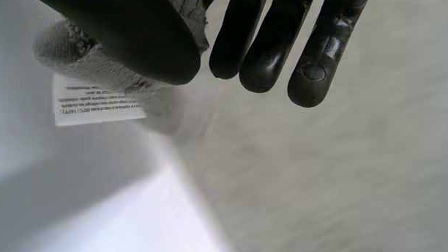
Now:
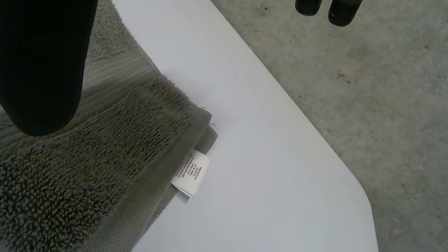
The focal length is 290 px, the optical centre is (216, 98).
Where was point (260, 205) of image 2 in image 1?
out of view
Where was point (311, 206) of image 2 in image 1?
out of view
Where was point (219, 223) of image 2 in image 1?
out of view
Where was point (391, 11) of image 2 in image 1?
[263, 127]
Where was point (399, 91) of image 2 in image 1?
[264, 195]
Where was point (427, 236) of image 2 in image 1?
out of view
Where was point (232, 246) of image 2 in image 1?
out of view
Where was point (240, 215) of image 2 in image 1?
out of view
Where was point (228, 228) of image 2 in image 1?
out of view
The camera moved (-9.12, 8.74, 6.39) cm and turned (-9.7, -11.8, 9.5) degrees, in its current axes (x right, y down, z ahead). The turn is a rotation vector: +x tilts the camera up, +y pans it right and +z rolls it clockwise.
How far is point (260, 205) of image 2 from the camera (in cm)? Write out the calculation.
Match in image 1: out of view, so can't triangulate
Depth by eye ≈ 29.4 cm
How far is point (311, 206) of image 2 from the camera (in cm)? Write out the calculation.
Match in image 1: out of view, so can't triangulate
Depth by eye ≈ 37.7 cm
